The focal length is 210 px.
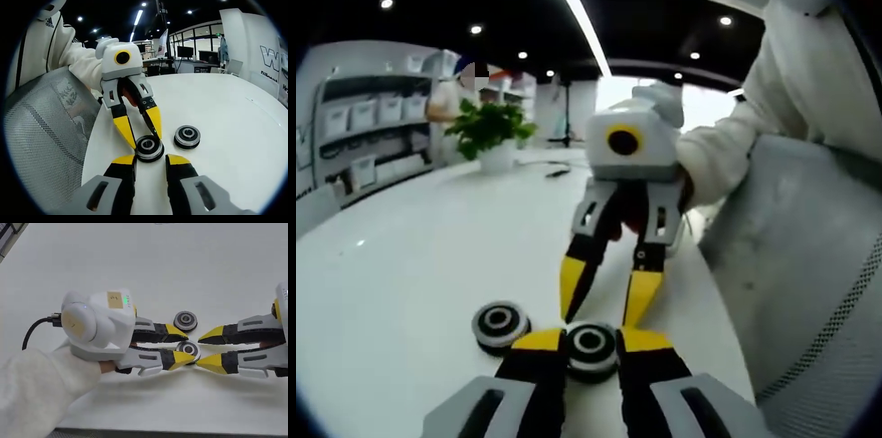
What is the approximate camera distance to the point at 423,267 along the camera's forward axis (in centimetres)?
19.9

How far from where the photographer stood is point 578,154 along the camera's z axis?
1305 mm

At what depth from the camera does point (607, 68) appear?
383.7 centimetres

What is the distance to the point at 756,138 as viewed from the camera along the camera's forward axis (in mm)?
232

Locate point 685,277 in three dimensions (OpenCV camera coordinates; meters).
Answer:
(0.104, 0.063, 0.206)

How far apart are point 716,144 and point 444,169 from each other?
49.00 inches

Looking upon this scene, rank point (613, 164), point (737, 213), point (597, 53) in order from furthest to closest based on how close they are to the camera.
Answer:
point (597, 53) → point (737, 213) → point (613, 164)

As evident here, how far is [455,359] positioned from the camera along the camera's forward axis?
0.105 metres

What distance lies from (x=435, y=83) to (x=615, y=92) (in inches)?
164.96

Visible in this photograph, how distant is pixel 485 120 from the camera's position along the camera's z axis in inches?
24.50

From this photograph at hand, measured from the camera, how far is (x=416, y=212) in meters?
0.370

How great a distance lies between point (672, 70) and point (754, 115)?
5214 millimetres

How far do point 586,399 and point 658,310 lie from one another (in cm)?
9.8

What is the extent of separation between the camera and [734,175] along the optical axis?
0.229 m

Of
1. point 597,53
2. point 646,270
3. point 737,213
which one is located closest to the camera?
point 646,270

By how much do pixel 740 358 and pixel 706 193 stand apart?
191 millimetres

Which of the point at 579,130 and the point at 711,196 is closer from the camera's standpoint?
the point at 711,196

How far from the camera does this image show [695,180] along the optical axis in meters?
0.225

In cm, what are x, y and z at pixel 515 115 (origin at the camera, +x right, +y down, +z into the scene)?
(-26.5, -37.9, 68.2)

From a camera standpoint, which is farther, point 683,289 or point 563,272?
point 683,289

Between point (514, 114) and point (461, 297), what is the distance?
0.705 meters

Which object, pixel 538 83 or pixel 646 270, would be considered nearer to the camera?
pixel 646 270

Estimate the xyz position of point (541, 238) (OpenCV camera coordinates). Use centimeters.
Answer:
(-6.3, 2.7, 28.2)
